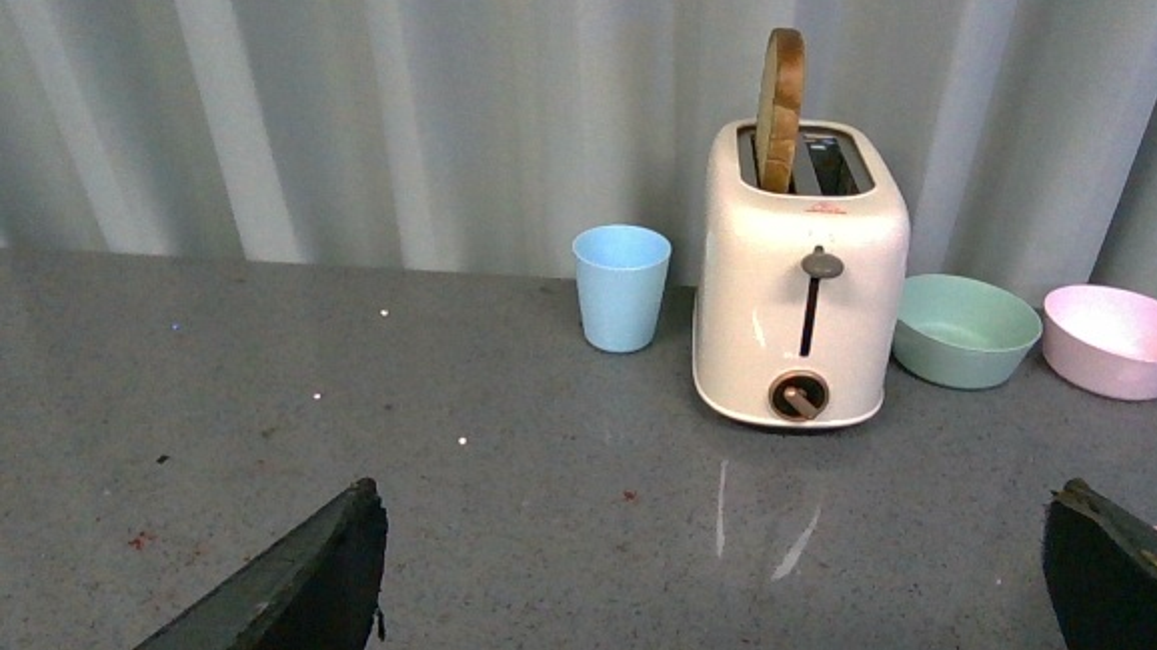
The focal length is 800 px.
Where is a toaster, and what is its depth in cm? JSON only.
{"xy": [807, 261], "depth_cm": 46.1}
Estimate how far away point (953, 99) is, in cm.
63.0
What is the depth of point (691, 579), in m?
0.44
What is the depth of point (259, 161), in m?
0.70
